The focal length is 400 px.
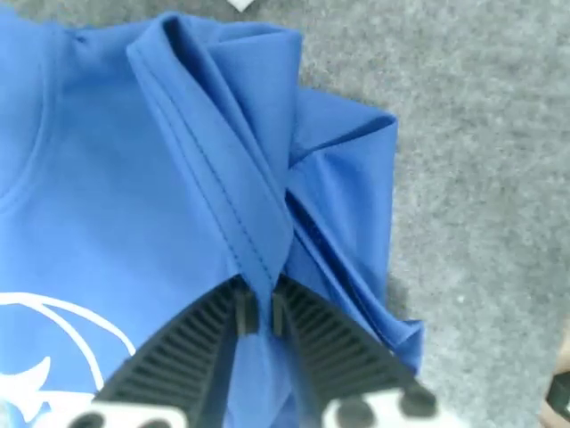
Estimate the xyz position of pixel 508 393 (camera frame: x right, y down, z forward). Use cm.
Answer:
(9.7, 7.7, 17.3)

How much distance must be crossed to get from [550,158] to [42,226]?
192 millimetres

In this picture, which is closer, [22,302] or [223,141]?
[223,141]

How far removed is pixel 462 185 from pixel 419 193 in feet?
0.052

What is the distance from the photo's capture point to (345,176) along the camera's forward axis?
14.4 centimetres

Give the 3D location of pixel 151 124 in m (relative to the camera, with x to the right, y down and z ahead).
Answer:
(-0.046, -0.032, 0.140)

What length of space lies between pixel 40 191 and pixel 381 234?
0.127 meters

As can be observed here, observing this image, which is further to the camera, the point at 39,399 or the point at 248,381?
the point at 39,399

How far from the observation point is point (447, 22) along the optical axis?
0.465 ft

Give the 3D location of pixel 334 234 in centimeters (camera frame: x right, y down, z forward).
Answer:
(1.9, 0.7, 14.8)

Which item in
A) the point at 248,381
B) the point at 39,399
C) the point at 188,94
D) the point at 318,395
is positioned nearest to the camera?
the point at 318,395

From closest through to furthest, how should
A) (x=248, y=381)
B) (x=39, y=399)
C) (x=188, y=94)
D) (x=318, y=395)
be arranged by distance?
(x=318, y=395) → (x=188, y=94) → (x=248, y=381) → (x=39, y=399)

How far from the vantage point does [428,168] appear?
154 millimetres

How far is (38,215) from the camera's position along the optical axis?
15.2 cm

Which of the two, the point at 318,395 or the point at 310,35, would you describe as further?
the point at 310,35

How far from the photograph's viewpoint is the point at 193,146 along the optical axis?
126 mm

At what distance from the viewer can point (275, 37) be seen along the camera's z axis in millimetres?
125

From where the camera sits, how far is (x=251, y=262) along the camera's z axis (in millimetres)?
128

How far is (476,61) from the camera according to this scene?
0.144 metres

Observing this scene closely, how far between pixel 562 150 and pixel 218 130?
4.94 inches

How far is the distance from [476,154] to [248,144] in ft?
0.284

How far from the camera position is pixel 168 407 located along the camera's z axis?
7.8 centimetres
